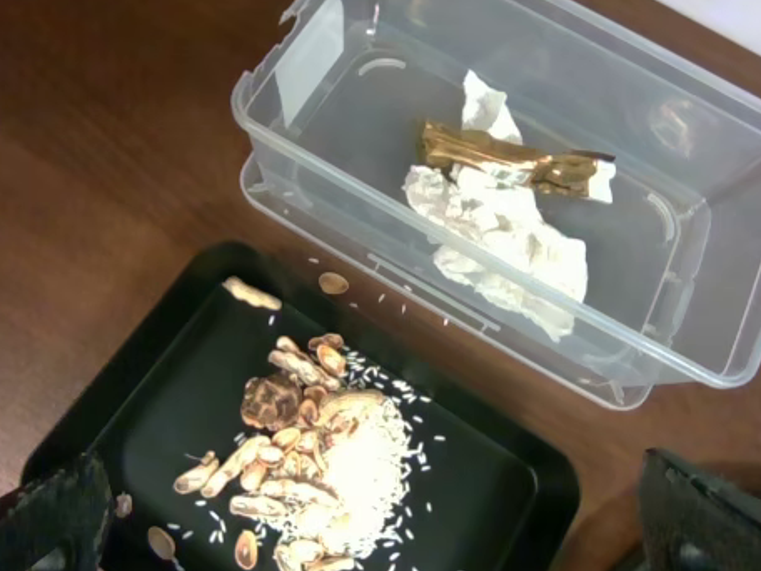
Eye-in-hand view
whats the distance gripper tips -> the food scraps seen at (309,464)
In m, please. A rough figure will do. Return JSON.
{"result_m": 0.25}
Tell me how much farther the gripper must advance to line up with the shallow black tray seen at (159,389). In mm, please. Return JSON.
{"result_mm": 204}
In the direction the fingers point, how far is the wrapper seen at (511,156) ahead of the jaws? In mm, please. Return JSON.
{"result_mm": 297}
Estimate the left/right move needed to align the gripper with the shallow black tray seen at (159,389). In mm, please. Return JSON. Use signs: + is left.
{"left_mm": 135}
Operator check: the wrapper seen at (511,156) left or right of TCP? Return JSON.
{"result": "right"}
